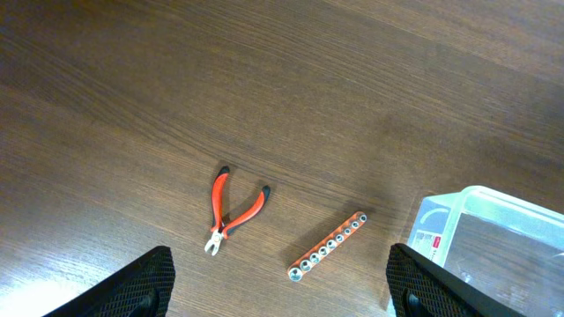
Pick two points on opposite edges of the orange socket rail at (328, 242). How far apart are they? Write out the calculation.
Real span: about 12.4 cm
Opposite edges: (290, 277), (363, 212)
Span in the image = sqrt((363 - 290)^2 + (277 - 212)^2) = 98 px
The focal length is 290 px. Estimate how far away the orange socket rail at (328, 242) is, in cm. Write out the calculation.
Distance = focal length * real span / span in the image = 290 * 12.4 / 98 = 36.7 cm
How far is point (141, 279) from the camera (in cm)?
7.4
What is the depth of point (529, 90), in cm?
40.0
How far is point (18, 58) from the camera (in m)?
0.393
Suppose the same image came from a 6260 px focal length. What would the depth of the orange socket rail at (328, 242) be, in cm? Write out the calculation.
Distance = focal length * real span / span in the image = 6260 * 12.4 / 98 = 792.1 cm
